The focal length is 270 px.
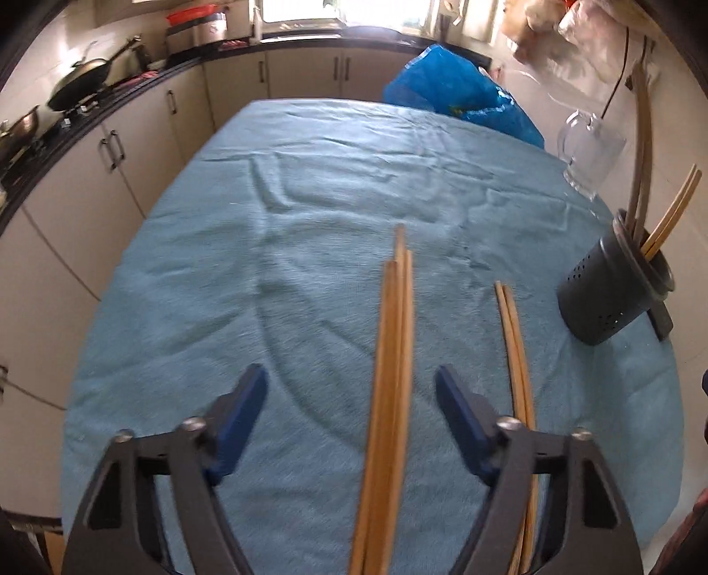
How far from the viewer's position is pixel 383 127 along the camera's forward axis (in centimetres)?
33.7

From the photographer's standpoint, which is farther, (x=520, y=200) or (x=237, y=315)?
(x=520, y=200)

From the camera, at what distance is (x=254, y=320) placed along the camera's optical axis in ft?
0.541

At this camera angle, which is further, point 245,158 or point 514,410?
point 245,158

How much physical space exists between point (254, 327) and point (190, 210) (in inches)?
5.74

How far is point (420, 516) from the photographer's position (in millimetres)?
109

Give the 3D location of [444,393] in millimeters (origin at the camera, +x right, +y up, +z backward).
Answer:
(37, -39, -100)

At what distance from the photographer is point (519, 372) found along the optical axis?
6.05 inches

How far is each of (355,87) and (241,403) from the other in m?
1.438

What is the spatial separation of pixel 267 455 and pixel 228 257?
14.1 cm

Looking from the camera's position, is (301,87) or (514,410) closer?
(514,410)

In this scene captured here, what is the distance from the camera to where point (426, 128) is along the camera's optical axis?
1.153ft

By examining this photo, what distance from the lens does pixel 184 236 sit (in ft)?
0.650

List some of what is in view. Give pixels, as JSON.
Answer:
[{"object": "dark perforated utensil holder", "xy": [615, 292]}]

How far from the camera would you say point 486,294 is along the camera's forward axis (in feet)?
0.628

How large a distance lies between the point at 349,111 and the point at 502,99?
1.363 feet

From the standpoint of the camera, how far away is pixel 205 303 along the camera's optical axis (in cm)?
16.7

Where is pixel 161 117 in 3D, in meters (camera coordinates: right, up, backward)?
(-0.792, 0.748, -0.740)
